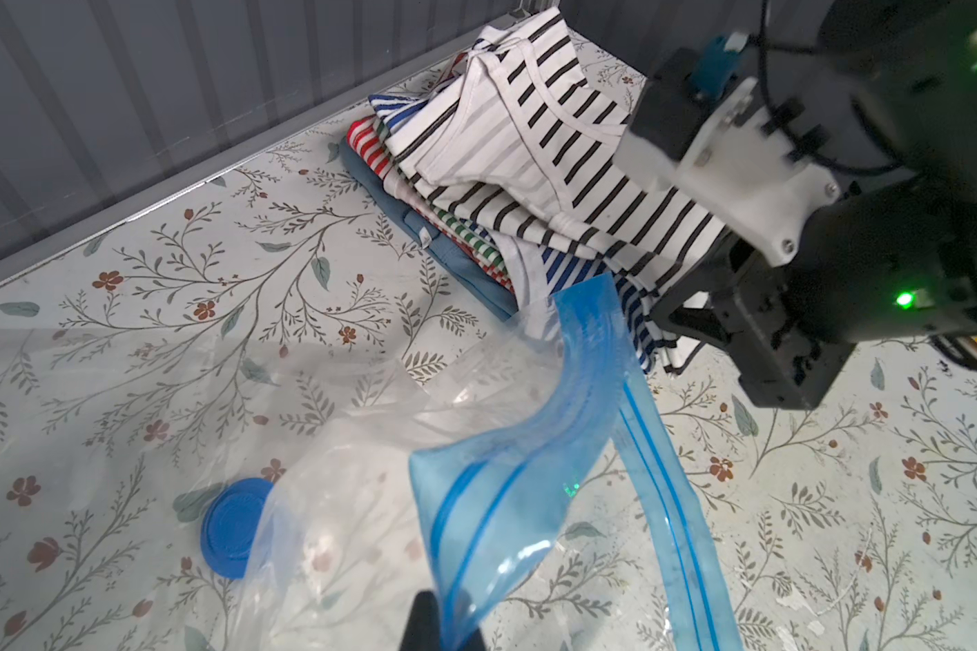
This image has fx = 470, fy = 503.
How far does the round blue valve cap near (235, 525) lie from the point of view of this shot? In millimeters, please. around 272 millimeters
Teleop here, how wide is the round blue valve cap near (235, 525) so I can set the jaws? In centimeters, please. around 3.1 centimeters
